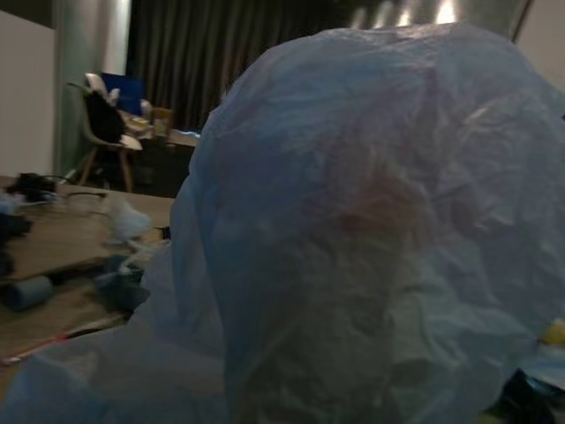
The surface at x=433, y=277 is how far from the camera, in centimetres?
8.2 cm
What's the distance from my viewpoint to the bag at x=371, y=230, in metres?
0.082 m
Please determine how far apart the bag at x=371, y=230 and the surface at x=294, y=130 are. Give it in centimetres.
3.0 cm
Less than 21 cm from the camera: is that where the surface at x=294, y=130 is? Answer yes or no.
yes
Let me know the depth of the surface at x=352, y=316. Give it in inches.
3.2 in
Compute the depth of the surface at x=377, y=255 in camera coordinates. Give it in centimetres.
8.2 cm
